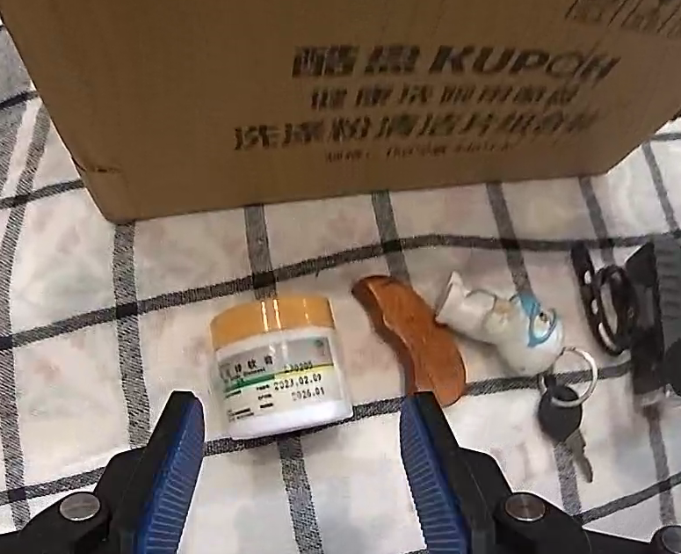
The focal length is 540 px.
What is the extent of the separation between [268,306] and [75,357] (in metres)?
0.081

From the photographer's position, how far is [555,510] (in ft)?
0.249

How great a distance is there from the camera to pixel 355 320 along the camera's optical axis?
20.0 centimetres

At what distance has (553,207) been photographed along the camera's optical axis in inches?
9.08

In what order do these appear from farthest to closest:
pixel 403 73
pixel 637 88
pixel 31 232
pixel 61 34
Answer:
1. pixel 31 232
2. pixel 637 88
3. pixel 403 73
4. pixel 61 34

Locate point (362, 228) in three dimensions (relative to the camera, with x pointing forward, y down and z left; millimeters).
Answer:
(213, -19, -9)

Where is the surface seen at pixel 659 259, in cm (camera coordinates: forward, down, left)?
(20.2, -0.7, -13.7)

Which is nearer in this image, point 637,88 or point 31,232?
point 637,88

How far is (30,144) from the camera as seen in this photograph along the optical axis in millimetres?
203

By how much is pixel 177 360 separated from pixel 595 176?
0.680 ft

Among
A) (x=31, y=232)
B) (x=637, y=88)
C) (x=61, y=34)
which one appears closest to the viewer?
(x=61, y=34)

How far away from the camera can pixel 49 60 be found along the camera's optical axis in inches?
4.11

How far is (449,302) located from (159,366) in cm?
10.5

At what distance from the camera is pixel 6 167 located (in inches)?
7.80

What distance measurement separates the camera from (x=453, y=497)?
0.268 ft

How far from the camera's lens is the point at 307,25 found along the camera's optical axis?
114 mm

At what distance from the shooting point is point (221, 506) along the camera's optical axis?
171mm

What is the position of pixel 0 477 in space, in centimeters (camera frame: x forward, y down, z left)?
(15.9, 7.4, 12.3)

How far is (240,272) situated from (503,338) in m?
0.099

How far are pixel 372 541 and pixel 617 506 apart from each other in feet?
0.348

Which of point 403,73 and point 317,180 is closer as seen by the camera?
point 403,73

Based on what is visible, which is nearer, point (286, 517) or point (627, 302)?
point (286, 517)

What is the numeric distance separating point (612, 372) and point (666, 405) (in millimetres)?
35
